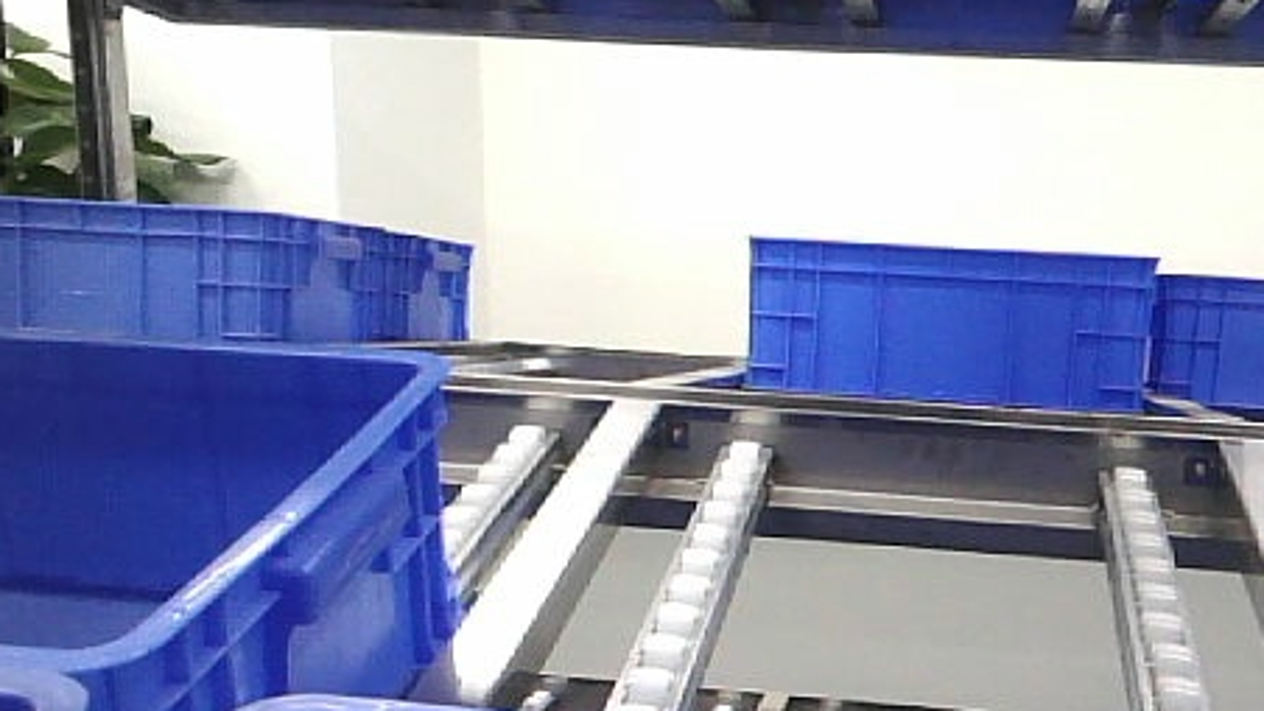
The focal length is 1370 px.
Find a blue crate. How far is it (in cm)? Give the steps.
Location: (859, 320)
Endpoints: (752, 315), (1143, 334)
Span in pixels = sqrt((1143 - 752)**2 + (334 - 315)**2) = 391 px
Physical span ~ 42.2 cm
Depth = focal length * physical span / span in pixels = 1370 * 42.2 / 391 = 147.9 cm
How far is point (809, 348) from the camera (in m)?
1.498
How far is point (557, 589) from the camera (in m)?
0.843
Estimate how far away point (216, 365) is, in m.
0.768
